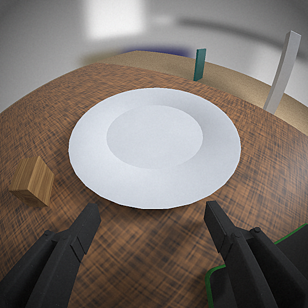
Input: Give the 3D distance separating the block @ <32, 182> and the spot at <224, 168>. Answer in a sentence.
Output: As the crow flies, the block @ <32, 182> to the spot at <224, 168> is 189 mm.
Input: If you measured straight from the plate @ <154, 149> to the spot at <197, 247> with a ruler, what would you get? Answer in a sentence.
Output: The estimated distance from the spot at <197, 247> to the plate @ <154, 149> is 114 mm.
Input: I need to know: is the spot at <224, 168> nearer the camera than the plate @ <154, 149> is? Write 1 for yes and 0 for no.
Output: 1
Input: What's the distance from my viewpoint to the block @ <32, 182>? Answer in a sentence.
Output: The z-distance from the camera to the block @ <32, 182> is 107 mm.
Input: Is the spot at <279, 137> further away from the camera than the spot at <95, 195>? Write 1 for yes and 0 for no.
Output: 1
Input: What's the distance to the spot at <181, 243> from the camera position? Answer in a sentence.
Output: From the viewpoint of this photo, the spot at <181, 243> is 108 mm away.
